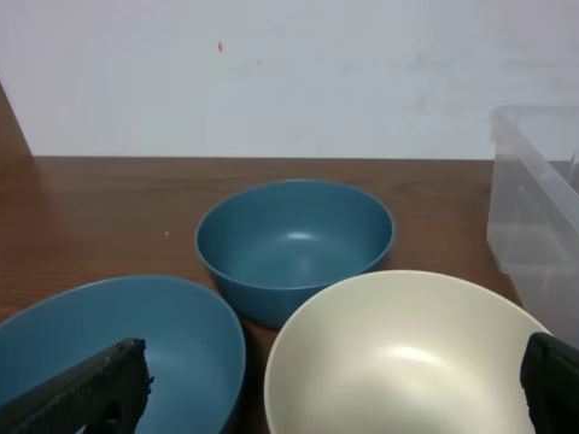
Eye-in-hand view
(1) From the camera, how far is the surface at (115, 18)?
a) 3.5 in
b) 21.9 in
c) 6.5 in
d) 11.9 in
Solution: b
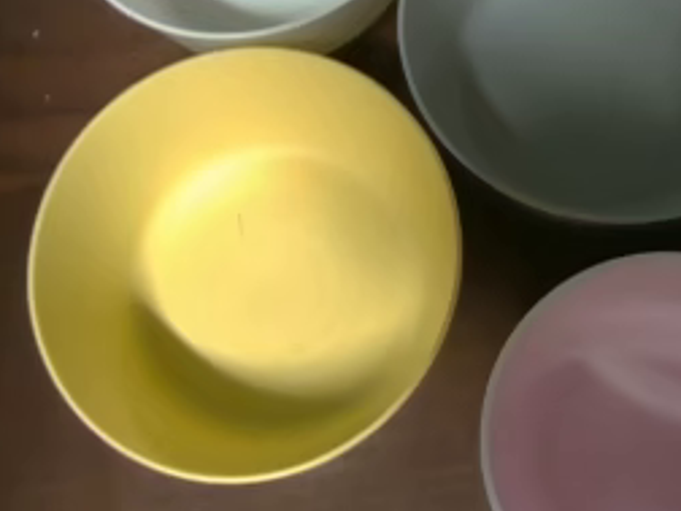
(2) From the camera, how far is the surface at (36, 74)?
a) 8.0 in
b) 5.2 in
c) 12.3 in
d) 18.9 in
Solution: c
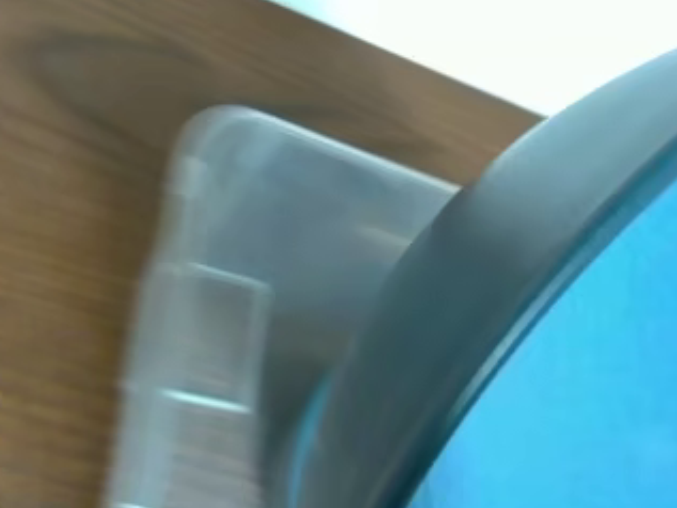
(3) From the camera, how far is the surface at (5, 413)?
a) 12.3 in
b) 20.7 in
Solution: a
